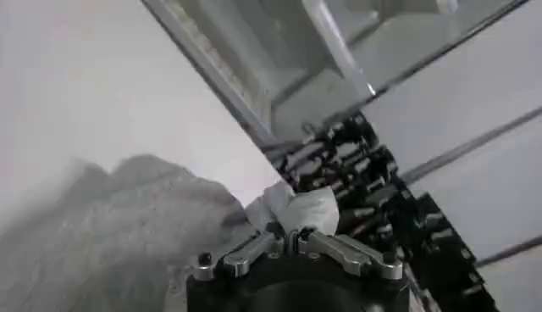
Query: For this image, determine the depth of the spot at (489, 70).
Result: 156 centimetres
Query: How far is the spot at (102, 58) from me, looking through this camera?
Result: 32 centimetres
Query: Let me know whether the spot at (512, 261) is farther from the camera than 95 centimetres. (yes/no)
Result: yes
